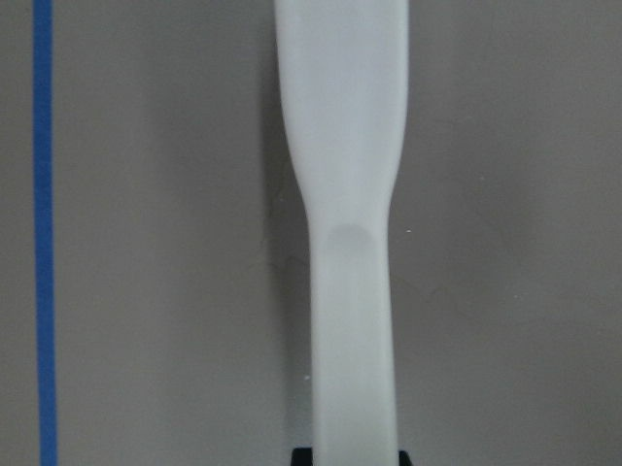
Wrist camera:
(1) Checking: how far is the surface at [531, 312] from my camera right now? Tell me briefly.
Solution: 25.3 cm, roughly.
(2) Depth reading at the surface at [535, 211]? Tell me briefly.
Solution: 24.7 cm.
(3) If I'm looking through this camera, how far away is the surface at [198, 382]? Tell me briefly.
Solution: I'd say 25.6 cm.
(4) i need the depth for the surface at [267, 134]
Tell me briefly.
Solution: 24.0 cm from the camera.
